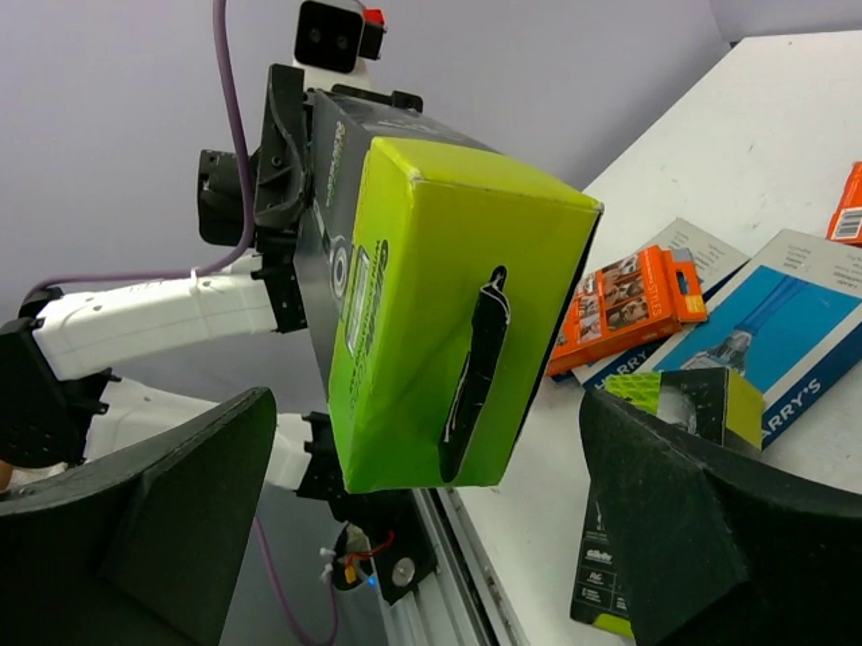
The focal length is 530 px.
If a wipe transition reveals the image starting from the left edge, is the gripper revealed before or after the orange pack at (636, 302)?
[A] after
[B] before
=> B
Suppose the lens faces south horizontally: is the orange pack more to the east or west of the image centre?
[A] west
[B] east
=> A
